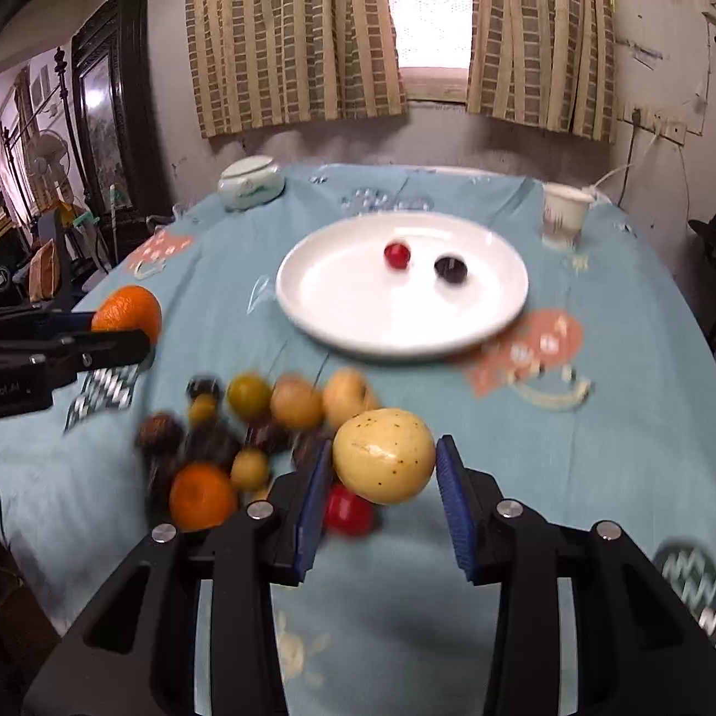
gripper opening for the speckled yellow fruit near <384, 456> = 34 millimeters
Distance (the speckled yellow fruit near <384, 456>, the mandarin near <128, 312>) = 144 millimeters
